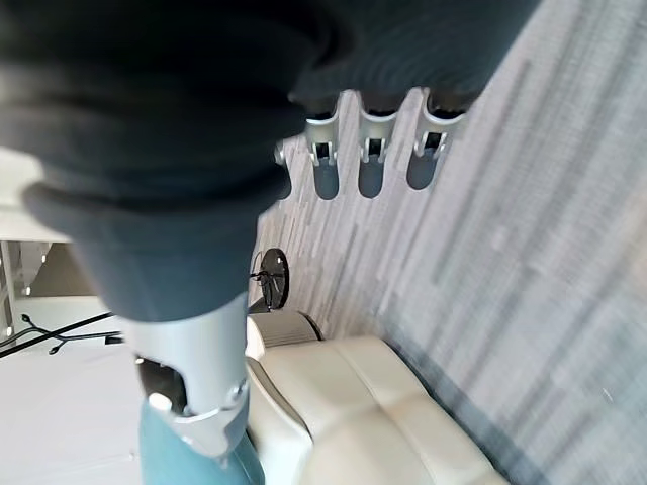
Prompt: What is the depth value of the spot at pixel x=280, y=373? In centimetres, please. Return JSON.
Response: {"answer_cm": 76.6}

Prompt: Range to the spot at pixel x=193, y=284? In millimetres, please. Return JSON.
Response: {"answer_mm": 64}

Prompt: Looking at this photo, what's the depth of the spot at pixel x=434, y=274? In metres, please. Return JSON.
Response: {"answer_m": 0.802}

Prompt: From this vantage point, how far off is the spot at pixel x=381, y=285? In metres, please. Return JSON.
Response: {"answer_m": 0.935}

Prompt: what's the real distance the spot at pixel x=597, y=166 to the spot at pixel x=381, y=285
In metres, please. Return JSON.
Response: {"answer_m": 0.538}

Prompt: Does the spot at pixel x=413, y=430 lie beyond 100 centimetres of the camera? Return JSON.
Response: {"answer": false}

